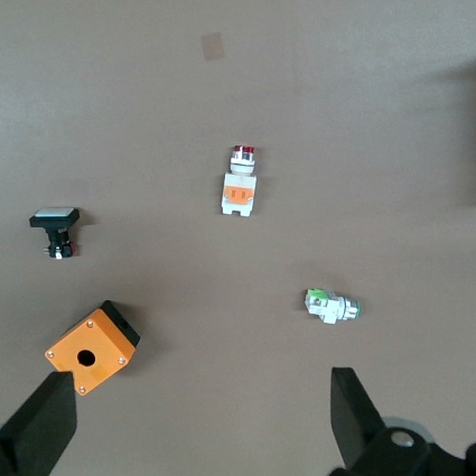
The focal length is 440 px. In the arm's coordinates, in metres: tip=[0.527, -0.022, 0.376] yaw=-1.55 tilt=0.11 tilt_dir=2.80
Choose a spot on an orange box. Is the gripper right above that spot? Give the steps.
Orange box: at (99, 345)
Spot straight below the gripper: (236, 210)
Offset right in the image ≈ -0.164 m
Offset up in the image ≈ -0.153 m
Image right, in the arm's axes = (cos(yaw), sin(yaw)) = (cos(-1.55), sin(-1.55)) = (0.021, -1.000)
Image up, in the arm's axes = (-sin(yaw), cos(yaw)) = (1.000, 0.021)
Move = offset right · image right + offset up · image up = -0.164 · (0.021, -1.000) + (-0.153) · (1.000, 0.021) = (-0.156, 0.161) m
New position = tip + move = (0.527, -0.022) + (-0.156, 0.161) = (0.371, 0.139) m
Length of the move = √((-0.156)² + 0.161²) = 0.224 m
Lined up (within 0.02 m)? 0.224 ≥ 0.02, so no
